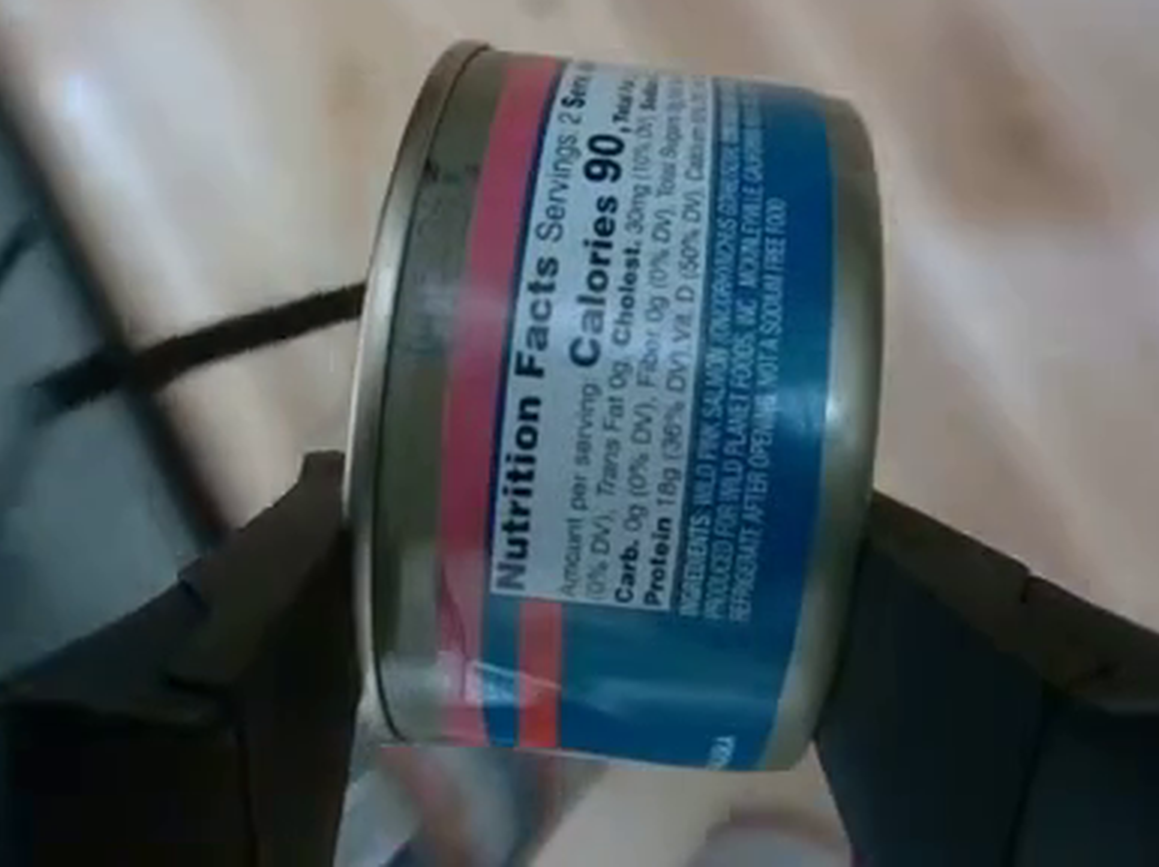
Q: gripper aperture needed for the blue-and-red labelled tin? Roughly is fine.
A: 43 mm
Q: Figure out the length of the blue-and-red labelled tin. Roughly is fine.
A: 66 mm
